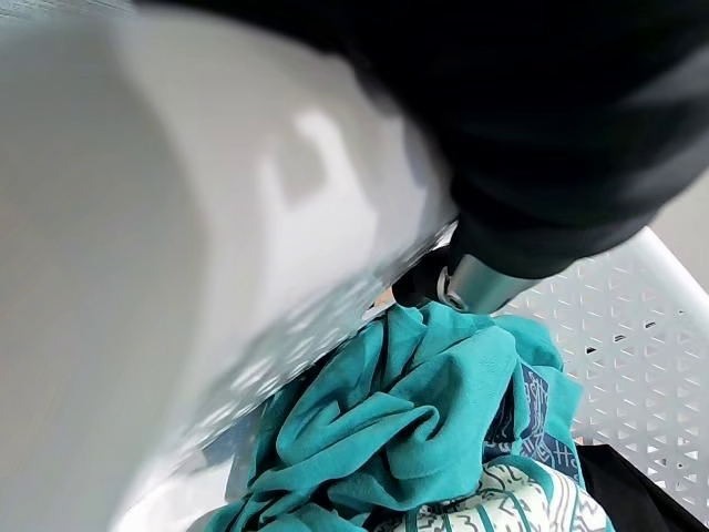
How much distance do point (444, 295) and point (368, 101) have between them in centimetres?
6.1

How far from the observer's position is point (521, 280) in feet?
0.26

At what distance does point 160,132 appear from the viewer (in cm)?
4.0

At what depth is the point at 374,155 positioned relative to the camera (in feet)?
0.18

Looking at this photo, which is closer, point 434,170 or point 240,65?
point 240,65

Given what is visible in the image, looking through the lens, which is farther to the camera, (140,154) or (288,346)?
(288,346)

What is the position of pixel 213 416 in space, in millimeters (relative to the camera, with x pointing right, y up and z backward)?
(-39, -34, -89)

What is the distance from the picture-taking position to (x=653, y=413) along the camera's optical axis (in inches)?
8.69

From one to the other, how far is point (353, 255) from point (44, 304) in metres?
0.04

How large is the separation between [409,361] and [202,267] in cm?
11.9

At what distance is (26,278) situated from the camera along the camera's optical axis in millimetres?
35

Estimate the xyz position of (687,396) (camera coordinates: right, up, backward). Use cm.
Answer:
(19.7, -6.7, -20.9)

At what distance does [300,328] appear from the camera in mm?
72

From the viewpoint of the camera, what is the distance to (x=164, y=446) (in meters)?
0.07

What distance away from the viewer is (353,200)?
5.5 cm

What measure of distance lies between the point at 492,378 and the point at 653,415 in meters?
0.16

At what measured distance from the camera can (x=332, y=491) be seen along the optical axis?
0.13m

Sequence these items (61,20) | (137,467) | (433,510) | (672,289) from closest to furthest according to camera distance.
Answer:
1. (61,20)
2. (137,467)
3. (433,510)
4. (672,289)

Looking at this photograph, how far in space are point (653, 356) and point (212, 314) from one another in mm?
264

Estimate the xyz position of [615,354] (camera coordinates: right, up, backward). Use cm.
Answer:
(16.5, -4.5, -22.6)

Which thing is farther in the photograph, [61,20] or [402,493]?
[402,493]

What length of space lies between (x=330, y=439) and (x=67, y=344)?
0.353ft

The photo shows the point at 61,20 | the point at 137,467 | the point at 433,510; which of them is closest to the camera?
the point at 61,20
